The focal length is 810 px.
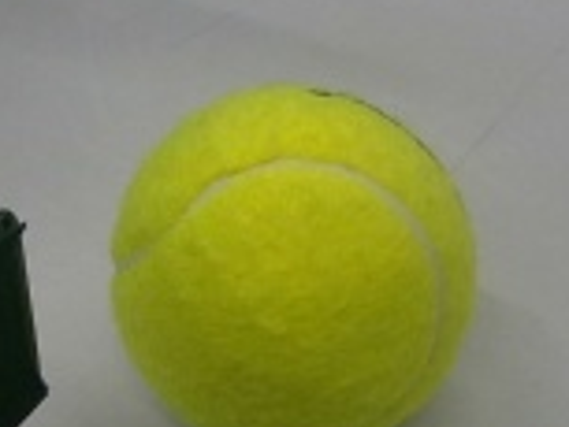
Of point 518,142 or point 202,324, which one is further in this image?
point 518,142

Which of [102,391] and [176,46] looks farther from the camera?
[176,46]

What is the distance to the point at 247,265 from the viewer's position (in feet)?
0.39

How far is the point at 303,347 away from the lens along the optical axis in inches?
4.71

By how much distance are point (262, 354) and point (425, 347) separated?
26 mm

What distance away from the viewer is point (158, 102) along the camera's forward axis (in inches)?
10.40

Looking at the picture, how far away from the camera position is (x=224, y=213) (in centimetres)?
12.2

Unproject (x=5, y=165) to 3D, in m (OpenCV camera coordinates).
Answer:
(-0.079, -0.014, 0.239)

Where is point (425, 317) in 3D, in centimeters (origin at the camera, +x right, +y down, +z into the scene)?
(2.2, 1.6, 12.5)

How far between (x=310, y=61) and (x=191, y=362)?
0.18 metres

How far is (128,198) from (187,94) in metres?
0.13

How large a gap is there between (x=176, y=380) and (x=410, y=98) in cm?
15.8

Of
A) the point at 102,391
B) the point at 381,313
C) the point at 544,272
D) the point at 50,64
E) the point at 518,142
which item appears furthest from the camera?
the point at 50,64

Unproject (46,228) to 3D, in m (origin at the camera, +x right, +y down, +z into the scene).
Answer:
(-0.061, 0.004, 0.215)

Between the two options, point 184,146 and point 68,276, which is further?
point 68,276

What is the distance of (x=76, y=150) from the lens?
24.3 centimetres

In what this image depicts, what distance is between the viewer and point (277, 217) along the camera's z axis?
11.9 centimetres

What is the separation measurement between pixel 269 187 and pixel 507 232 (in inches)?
4.15

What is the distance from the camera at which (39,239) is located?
0.21 meters

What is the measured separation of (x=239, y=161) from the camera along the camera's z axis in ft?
0.41

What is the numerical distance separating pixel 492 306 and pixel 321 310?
8.1cm

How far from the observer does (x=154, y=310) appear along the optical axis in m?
0.13

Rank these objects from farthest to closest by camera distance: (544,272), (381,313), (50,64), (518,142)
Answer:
(50,64) > (518,142) > (544,272) > (381,313)
